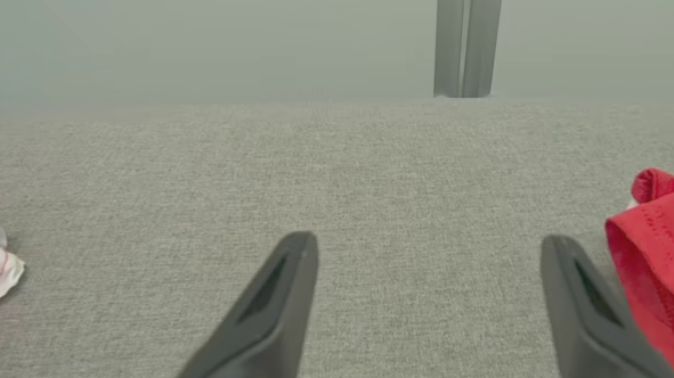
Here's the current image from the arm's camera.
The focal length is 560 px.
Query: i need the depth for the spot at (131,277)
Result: Around 25.1 cm.
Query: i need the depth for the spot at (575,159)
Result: Around 31.5 cm.
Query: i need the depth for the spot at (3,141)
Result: Around 38.7 cm.
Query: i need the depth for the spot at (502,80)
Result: Around 73.0 cm.
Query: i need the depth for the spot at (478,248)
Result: Around 25.0 cm.
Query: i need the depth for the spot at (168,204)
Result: Around 29.8 cm.
